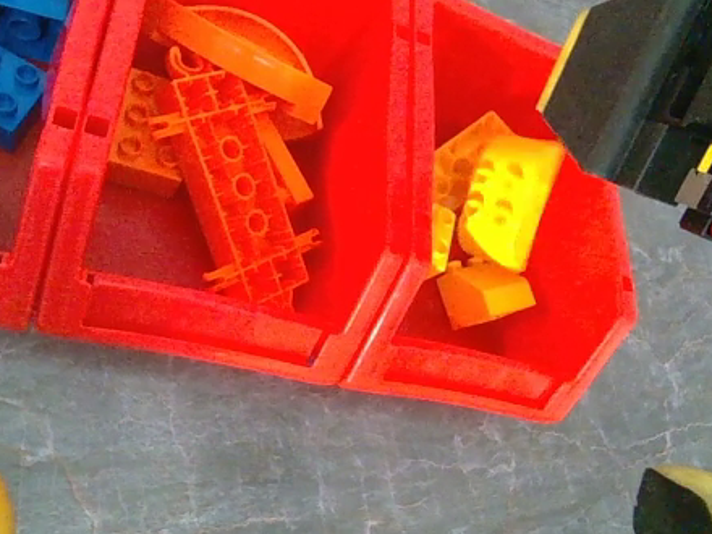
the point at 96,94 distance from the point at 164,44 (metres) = 0.081
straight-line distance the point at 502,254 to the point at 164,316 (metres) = 0.165
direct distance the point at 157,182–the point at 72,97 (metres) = 0.075
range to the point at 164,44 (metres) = 0.267
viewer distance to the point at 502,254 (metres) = 0.311
